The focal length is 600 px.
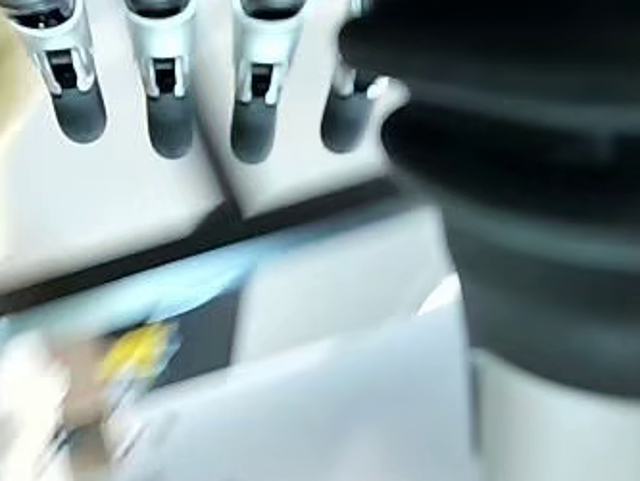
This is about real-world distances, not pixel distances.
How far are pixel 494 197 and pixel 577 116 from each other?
29mm

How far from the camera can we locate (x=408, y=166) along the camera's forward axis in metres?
0.112

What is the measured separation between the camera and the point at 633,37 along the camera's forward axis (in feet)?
0.208

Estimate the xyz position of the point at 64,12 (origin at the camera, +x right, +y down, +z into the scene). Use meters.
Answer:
(-0.062, -0.055, 0.139)

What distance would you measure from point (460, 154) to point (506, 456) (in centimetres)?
9.3

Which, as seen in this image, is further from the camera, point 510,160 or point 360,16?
point 510,160

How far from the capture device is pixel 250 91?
0.587 ft

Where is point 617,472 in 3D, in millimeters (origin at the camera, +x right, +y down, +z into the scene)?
(68, 54, 145)

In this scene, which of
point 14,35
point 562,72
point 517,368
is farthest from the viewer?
point 14,35

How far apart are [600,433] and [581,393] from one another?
1.4 cm

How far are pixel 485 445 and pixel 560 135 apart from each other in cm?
11.0

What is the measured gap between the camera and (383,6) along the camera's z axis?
0.263ft

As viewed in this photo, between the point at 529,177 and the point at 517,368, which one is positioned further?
the point at 517,368

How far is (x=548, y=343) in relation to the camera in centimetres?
12.6

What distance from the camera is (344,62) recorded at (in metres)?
0.085

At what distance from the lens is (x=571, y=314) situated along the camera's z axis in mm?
118

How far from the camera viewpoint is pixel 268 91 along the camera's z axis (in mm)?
179

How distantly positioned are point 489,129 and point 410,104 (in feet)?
0.057

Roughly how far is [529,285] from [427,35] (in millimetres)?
62

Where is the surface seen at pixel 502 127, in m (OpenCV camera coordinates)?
(0.030, -0.019, 0.101)

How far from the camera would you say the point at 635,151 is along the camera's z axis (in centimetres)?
7.9

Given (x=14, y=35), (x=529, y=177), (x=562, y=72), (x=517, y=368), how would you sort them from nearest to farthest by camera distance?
(x=562, y=72), (x=529, y=177), (x=517, y=368), (x=14, y=35)

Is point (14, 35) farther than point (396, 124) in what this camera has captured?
Yes
